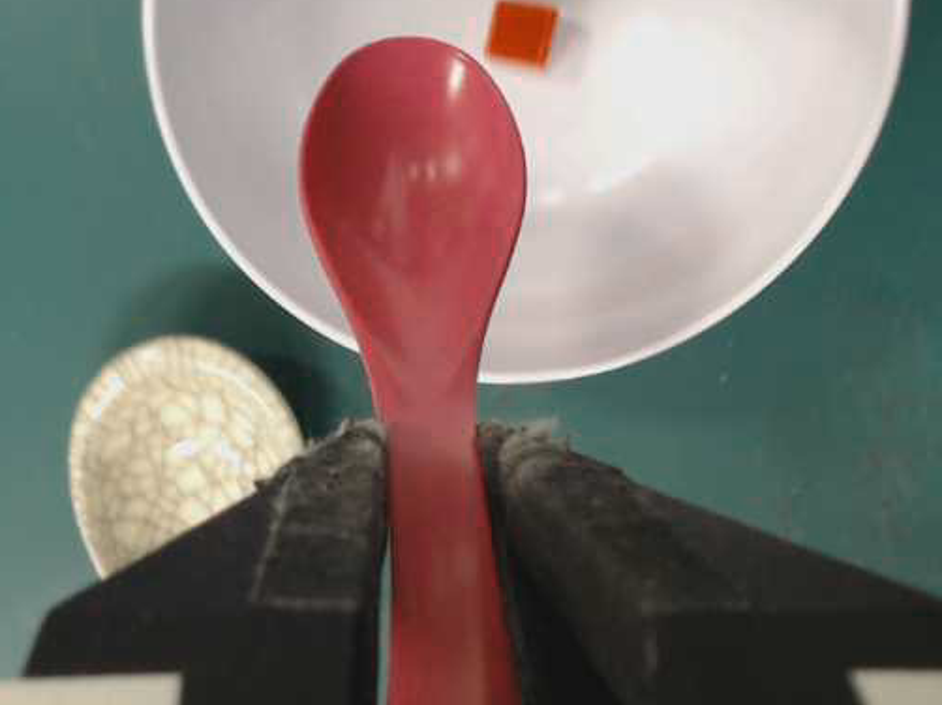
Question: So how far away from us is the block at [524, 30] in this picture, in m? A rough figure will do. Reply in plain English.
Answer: The range from the camera to the block at [524, 30] is 0.29 m.

